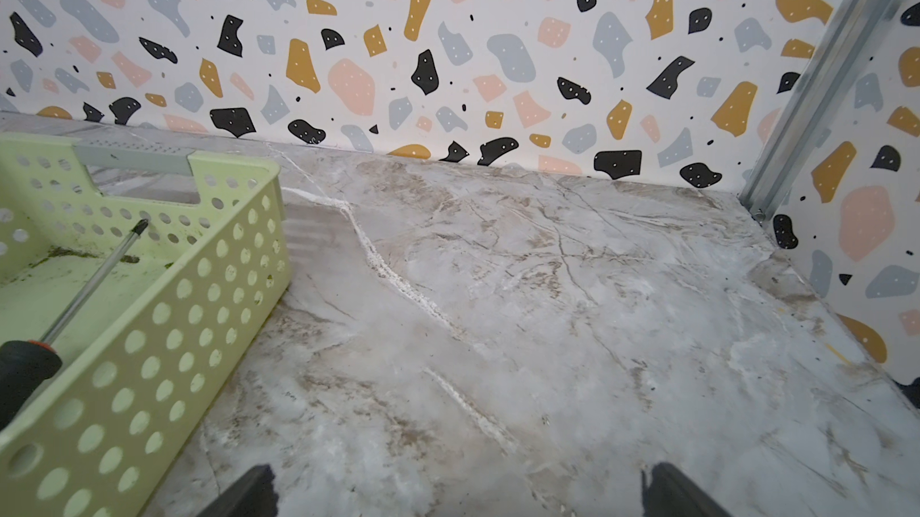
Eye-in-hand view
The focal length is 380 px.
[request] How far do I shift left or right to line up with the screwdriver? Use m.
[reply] 0.214 left
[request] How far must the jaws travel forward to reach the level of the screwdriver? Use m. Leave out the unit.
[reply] 0.089
